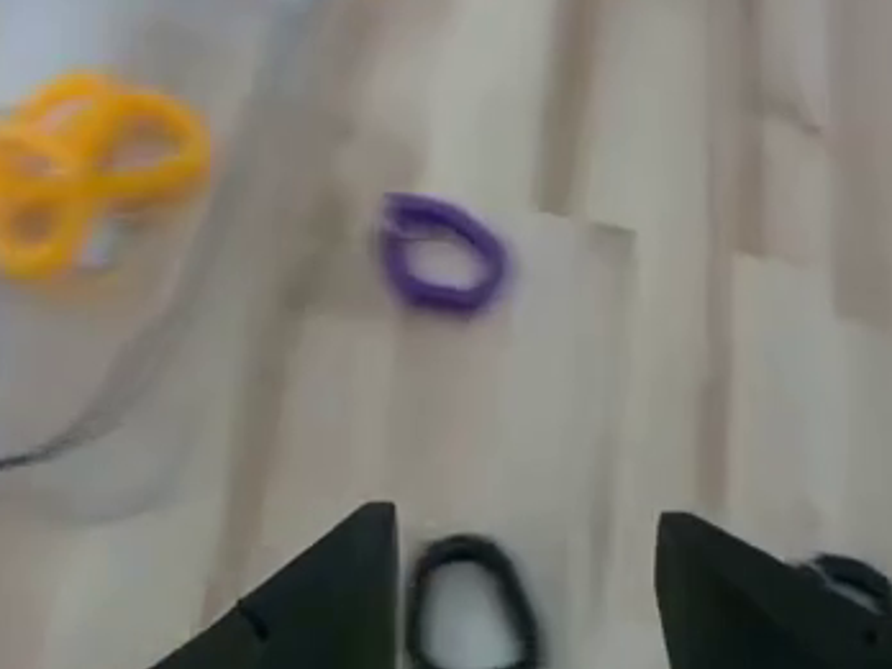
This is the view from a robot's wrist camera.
If the purple keychain at (444, 257) moves right, does it get farther from the gripper? Answer: Nope
Would the gripper fingertips be able to reach the black keychain at (475, 616) by moving at most 4 in in a straight line? Answer: Nope
can you tell me if the black keychain at (475, 616) is down or up from the purple keychain at (444, 257) in the picture? Answer: Down
